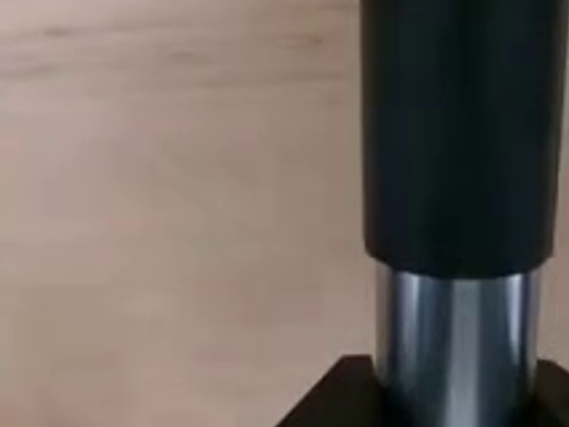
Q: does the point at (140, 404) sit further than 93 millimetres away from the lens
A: Yes.
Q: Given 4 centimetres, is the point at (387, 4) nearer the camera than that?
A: No.
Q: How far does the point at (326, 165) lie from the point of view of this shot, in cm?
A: 13.6 centimetres.
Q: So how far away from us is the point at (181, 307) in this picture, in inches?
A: 5.8 inches.
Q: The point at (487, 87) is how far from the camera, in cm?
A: 8.3 centimetres.
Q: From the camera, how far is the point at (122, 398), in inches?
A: 6.0 inches.
